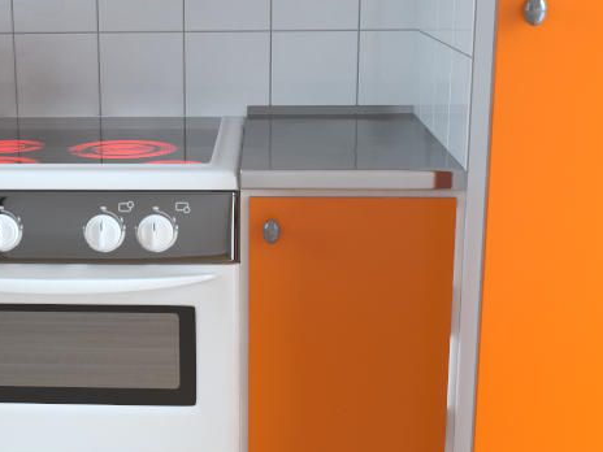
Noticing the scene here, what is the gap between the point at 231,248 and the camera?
75.0 inches

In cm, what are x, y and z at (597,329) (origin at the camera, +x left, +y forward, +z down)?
(-41, 167, 15)

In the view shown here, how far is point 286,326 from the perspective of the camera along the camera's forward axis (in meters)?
1.94

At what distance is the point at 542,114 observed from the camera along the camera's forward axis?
161cm

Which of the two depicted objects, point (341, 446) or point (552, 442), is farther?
point (341, 446)

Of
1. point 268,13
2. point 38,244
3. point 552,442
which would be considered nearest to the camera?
point 552,442

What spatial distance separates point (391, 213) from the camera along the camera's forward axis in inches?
74.7

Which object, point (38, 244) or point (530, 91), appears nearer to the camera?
point (530, 91)

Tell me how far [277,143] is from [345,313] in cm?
37

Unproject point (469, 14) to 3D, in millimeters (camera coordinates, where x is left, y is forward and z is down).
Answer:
(-261, 1856, -331)

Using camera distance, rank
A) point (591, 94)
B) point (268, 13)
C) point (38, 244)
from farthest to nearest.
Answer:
1. point (268, 13)
2. point (38, 244)
3. point (591, 94)

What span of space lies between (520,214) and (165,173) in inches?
22.8

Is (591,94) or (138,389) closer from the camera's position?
(591,94)

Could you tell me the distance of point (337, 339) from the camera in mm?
1945

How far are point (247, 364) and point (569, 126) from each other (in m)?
0.68

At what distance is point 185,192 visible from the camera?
6.17ft

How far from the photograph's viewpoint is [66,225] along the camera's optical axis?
1.87 meters

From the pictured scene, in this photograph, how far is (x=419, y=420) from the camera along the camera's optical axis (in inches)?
78.1

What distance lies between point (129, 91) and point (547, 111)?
45.4 inches

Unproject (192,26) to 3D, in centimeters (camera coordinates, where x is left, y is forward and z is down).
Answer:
(23, 248, -43)

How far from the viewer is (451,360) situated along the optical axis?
1971 millimetres

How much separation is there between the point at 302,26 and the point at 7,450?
3.59 ft

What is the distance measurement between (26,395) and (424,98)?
100 centimetres
